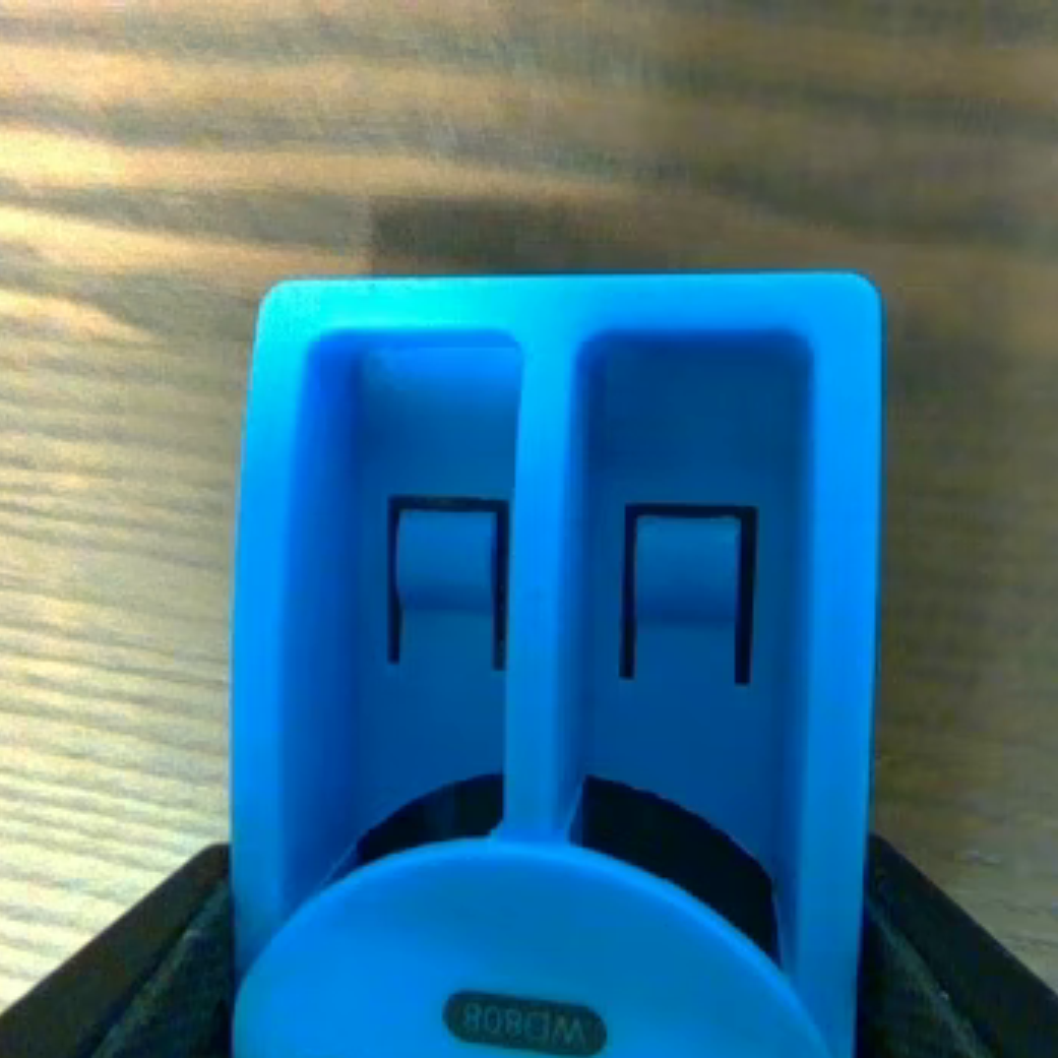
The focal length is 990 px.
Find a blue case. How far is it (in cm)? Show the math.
Position in the image: (559, 513)
Opposite edges: (236, 686), (870, 686)
Size in the image = 870 - 236 = 634 px
Actual size ~ 5.0 cm
Distance from the camera = focal length * actual size / size in the image = 990 * 5.0 / 634 = 7.8 cm
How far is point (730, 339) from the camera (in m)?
0.079
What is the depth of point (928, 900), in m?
0.078
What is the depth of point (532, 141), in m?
0.105
